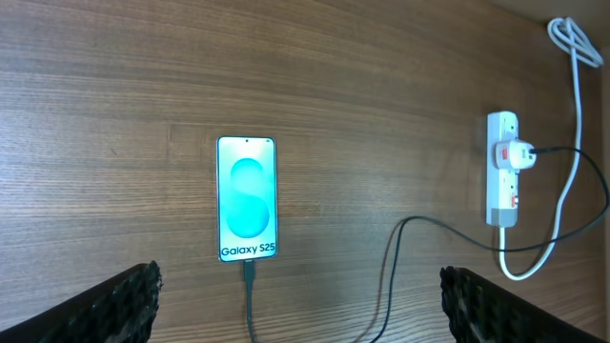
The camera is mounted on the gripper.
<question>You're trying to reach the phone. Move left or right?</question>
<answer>left</answer>
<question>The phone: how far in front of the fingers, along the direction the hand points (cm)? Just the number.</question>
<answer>25.5</answer>
